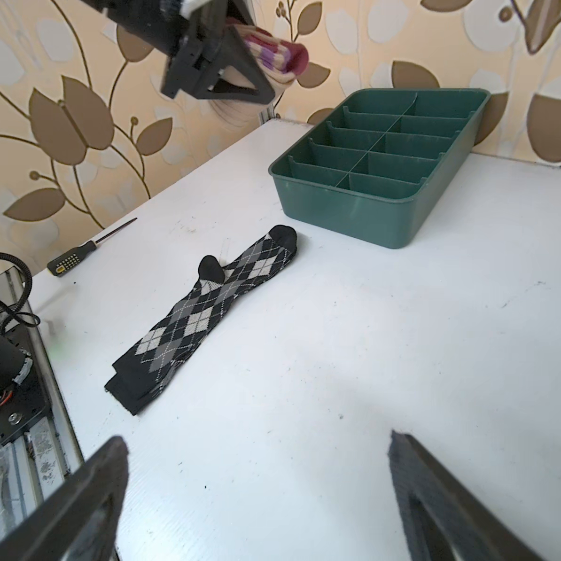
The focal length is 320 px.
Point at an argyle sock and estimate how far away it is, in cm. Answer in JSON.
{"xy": [146, 367], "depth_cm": 39.8}
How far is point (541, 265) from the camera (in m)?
0.366
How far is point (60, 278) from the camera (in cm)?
60.3
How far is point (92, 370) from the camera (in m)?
0.432
